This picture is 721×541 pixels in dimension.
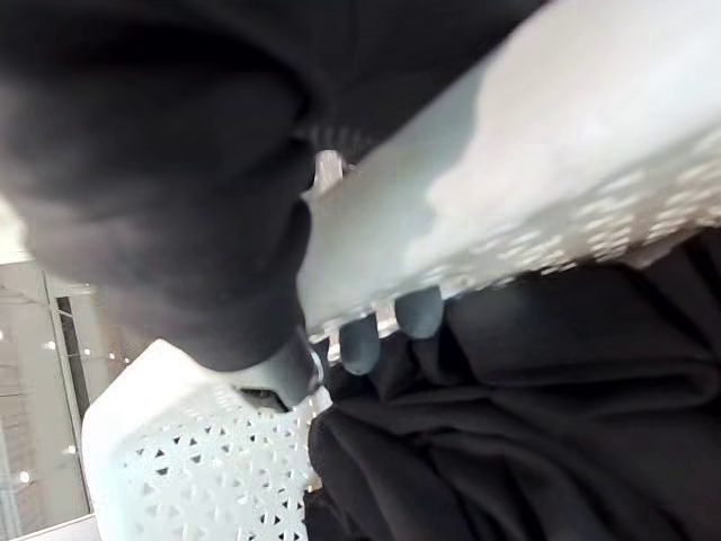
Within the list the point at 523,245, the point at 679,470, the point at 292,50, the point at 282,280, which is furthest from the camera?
the point at 679,470

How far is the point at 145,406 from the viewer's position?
0.143 m

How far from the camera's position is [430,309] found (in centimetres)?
11.3

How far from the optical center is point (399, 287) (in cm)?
8.8

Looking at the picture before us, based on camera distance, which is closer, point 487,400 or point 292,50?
point 292,50

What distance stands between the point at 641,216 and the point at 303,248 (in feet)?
0.327

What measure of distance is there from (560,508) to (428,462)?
0.178ft

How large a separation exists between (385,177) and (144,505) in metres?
0.218

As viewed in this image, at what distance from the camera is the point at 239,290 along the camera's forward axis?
60mm

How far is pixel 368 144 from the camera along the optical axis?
65 millimetres

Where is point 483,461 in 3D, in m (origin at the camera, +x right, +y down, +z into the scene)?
(0.060, 0.081, 0.154)

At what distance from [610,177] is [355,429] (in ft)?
0.532

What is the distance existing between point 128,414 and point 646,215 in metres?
0.209

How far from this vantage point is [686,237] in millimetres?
146

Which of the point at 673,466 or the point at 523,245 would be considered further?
the point at 673,466

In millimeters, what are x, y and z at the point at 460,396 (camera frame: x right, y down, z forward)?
(53, 54, 165)

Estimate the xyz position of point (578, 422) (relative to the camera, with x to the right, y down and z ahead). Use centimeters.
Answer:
(9.4, 5.7, 14.1)

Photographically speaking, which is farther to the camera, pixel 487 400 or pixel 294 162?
pixel 487 400

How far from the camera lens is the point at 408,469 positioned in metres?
0.160

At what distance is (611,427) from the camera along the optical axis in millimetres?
139

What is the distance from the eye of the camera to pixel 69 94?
35 millimetres

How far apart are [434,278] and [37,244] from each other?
0.083 meters

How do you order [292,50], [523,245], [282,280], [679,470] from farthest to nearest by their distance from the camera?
[679,470] → [523,245] → [282,280] → [292,50]
